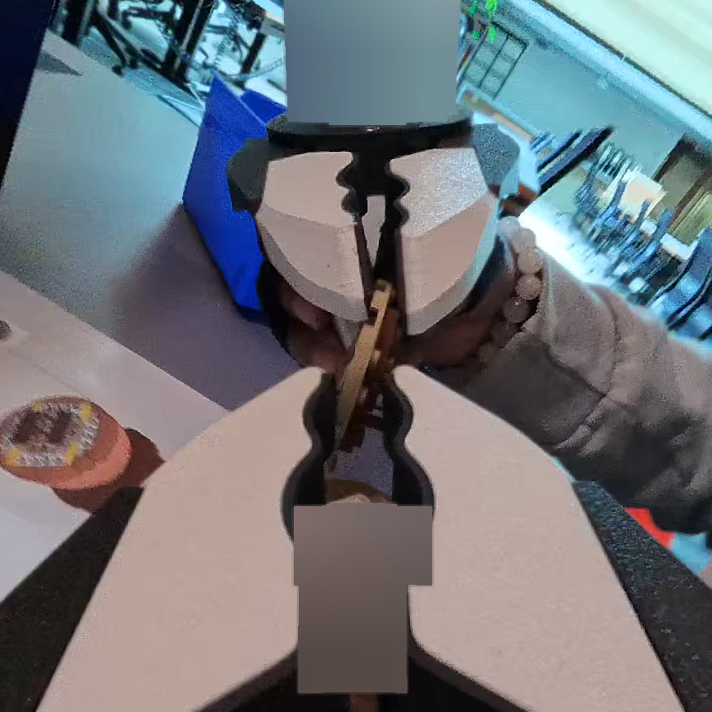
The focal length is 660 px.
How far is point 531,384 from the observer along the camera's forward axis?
1.025 ft

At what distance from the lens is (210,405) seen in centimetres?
33.5

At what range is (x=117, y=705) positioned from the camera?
0.207 ft

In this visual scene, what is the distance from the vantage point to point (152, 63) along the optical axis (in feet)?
13.46

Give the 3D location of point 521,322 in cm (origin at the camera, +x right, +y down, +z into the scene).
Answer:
(7.2, -1.1, 28.5)

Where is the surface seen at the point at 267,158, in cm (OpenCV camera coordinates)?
(-2.8, -6.0, 21.7)

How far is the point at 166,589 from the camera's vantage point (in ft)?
0.25

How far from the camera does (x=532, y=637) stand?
69mm

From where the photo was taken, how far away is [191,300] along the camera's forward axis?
0.43 m

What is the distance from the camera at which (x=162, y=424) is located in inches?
11.85

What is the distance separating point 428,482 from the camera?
9.4 cm
